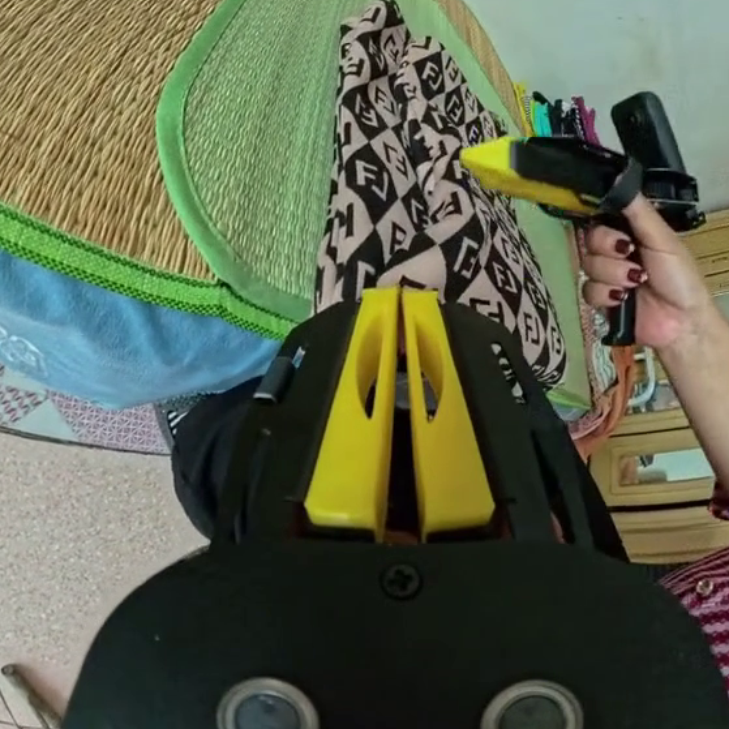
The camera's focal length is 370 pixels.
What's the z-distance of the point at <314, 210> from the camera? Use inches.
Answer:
~9.1 in
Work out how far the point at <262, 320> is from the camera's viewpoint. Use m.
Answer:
~0.196 m
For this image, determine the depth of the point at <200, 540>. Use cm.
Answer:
~70.2 cm
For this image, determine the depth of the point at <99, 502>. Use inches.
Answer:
~22.3 in
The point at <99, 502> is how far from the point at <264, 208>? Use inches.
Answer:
~26.6 in
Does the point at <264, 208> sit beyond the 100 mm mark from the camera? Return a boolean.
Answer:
True
